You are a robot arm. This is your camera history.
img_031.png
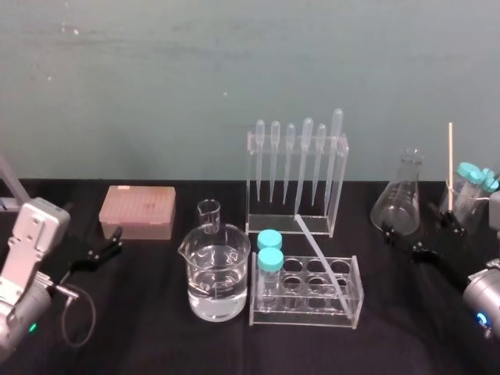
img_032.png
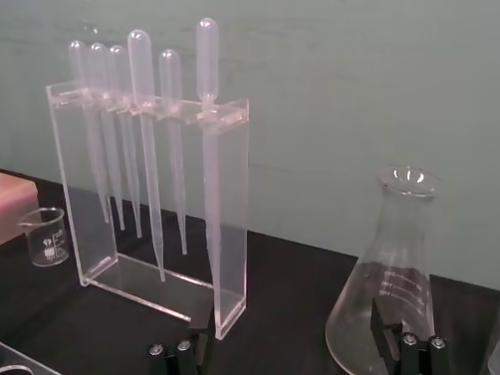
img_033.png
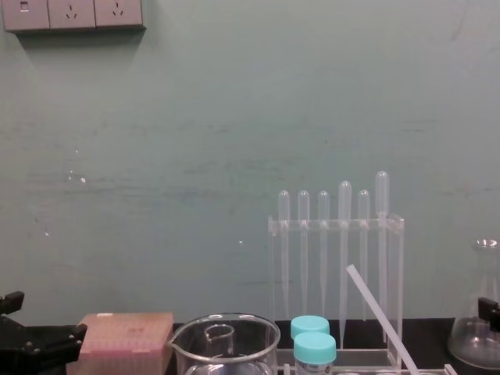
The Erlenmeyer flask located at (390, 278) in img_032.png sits 10.1 in from the camera.
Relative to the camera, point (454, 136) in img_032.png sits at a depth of 22.4 in.
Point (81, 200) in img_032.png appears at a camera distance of 13.9 in.
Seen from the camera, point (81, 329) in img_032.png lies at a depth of 13.1 in.
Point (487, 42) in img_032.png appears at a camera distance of 19.9 in.
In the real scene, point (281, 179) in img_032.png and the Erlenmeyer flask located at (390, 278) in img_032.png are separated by 19.0 in, point to point.
